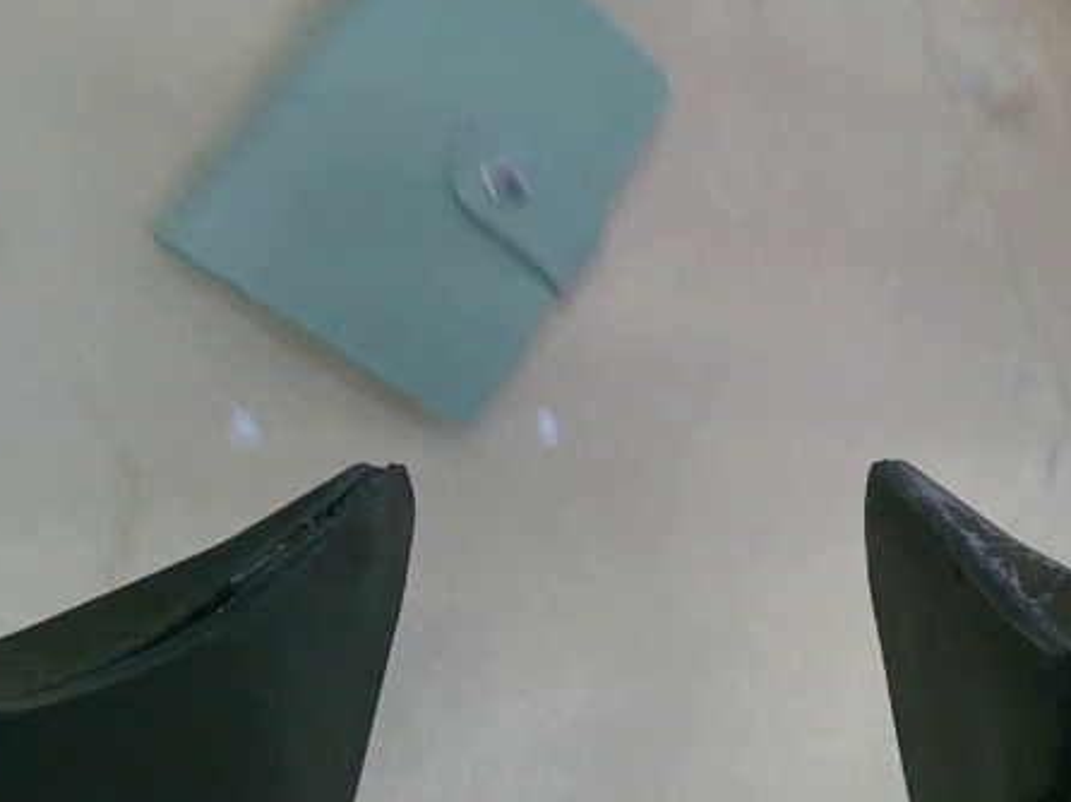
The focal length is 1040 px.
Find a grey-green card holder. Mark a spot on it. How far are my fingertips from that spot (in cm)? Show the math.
Where the fingertips would meet: at (633, 489), depth ≈ 14.8 cm
Grey-green card holder: at (411, 174), depth ≈ 22.9 cm
Ahead = object depth − fingertip depth = 22.9 − 14.8 = 8.1 cm
Right of the fingertips ≈ -5.3 cm
Down from the fingertips ≈ -5.6 cm
Total distance = √(ahead² + right² + down²) = √(8.1² + (-5.3)² + (-5.6)²) = 11.2 cm
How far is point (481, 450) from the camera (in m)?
0.249
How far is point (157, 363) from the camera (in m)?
0.214
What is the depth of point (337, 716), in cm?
11.6
